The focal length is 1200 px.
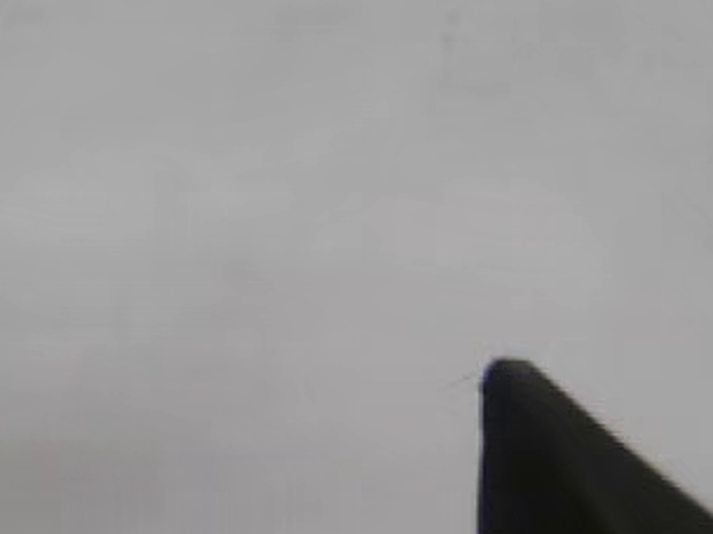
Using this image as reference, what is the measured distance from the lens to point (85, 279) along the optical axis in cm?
37.4

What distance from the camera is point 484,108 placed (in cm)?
42.7

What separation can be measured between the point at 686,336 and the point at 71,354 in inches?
7.25

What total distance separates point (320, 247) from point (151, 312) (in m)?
0.058

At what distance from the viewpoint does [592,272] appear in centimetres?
39.1

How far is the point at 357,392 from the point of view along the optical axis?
14.19 inches

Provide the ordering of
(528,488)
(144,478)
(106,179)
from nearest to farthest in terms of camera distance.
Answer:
(528,488)
(144,478)
(106,179)

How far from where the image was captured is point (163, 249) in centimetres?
38.2

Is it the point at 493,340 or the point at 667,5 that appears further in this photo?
the point at 667,5

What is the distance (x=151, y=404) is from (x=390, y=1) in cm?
18.9

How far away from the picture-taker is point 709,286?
1.287 ft

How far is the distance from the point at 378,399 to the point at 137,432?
70 mm

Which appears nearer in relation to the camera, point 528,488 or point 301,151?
point 528,488

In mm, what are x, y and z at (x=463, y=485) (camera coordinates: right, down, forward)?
(29, 60, 348)

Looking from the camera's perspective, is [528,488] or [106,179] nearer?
[528,488]

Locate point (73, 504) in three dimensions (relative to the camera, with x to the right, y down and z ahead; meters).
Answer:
(-0.078, 0.065, 0.333)

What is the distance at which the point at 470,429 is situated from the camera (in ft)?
1.172

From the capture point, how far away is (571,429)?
0.109m

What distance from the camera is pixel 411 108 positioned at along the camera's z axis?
1.391 ft

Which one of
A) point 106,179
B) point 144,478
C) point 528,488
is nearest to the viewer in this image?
point 528,488

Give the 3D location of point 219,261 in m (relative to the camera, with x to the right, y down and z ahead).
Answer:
(-0.043, -0.002, 0.382)

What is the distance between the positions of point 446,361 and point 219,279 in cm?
7.4

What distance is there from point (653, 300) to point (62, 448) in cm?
18.4
